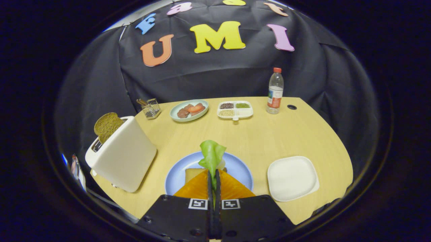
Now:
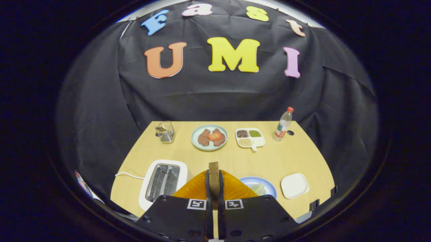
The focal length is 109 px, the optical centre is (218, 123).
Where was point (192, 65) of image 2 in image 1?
[180, 51]
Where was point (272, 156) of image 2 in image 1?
[261, 130]
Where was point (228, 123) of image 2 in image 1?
[216, 99]
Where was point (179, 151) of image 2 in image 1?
[158, 125]
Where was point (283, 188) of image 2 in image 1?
[272, 176]
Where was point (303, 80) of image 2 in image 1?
[301, 57]
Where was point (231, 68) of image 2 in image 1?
[216, 48]
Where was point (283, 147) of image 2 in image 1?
[278, 121]
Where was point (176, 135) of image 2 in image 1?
[162, 112]
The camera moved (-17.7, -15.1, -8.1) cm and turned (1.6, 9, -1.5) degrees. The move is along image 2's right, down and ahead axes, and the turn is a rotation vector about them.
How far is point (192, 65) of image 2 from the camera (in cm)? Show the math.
In image 1: (180, 51)
Lens distortion: too large to triangulate
Estimated depth ≈ 62.9 cm
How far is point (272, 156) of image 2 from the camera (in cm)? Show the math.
In image 1: (261, 130)
Lens distortion: too large to triangulate
Estimated depth ≈ 47.3 cm
